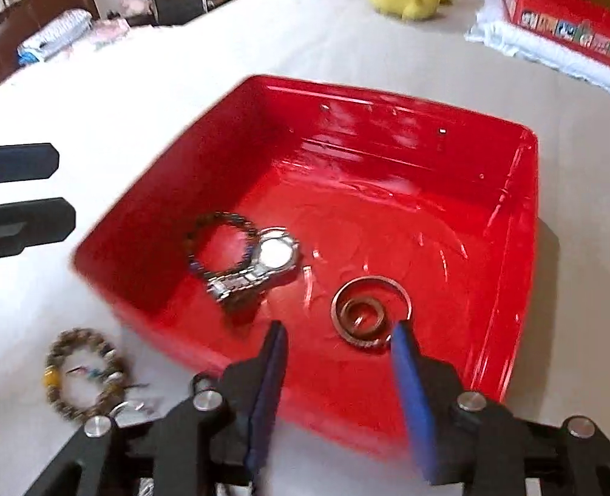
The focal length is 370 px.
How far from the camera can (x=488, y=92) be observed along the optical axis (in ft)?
1.236

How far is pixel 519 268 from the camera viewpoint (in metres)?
0.182

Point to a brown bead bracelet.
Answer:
(84, 381)

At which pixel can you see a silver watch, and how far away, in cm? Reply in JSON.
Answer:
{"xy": [260, 269], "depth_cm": 25.3}

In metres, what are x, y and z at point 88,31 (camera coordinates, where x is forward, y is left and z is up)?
(1.720, 1.372, 1.299)

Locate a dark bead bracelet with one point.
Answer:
(221, 238)

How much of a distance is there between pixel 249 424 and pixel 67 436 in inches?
8.38

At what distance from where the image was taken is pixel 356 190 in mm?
297

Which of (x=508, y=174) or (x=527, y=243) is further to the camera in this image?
(x=508, y=174)

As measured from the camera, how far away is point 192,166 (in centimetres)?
28.0

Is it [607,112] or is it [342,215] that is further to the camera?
[607,112]

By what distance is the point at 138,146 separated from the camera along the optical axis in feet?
1.232

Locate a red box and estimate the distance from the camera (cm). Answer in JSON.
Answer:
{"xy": [573, 20], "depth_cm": 39.0}

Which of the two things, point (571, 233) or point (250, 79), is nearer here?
point (571, 233)

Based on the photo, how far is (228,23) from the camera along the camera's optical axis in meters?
0.598

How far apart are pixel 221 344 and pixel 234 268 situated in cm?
5.6

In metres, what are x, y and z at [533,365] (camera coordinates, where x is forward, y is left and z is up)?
(0.190, -0.139, -0.074)

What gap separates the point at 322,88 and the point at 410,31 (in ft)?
1.092

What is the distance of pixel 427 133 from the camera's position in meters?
0.272

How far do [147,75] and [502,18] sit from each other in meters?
0.598

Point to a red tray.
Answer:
(521, 220)

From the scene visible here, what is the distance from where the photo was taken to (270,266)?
0.831 ft
